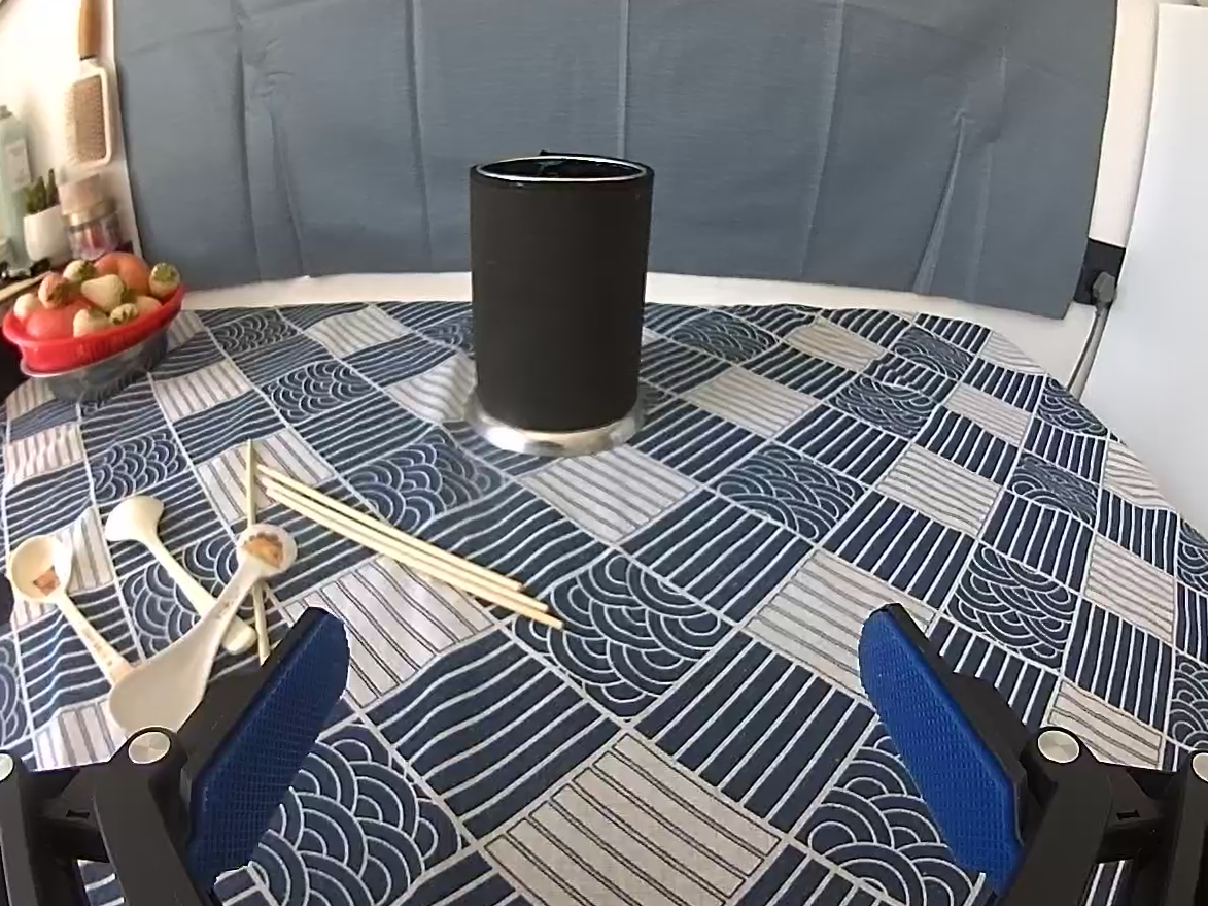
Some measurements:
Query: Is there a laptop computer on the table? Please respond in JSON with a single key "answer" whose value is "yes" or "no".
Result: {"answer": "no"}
Query: Guess how far the item at pixel (561,287) is from the lens. In cm, please. Format: JSON
Result: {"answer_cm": 33.2}
Query: What depth would a depth sensor at the camera report for the spoons at pixel (175,573)? In cm, please. Format: JSON
Result: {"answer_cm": 26.5}
Query: What gripper opening do I need for the item at pixel (561,287)? In cm, please. Format: JSON
Result: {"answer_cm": 10.0}
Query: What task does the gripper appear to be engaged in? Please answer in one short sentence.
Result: It appears to be tidying utensils on the table, possibly by placing them into the black cylindrical container.
Query: How far is it from the item at pixel (561,287) over to the spoons at pixel (175,573)? In cm, please. Format: JSON
Result: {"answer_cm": 25.5}
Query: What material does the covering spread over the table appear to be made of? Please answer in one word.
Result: Fabric
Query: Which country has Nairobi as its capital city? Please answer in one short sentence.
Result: Nairobi is the capital city of Kenya.
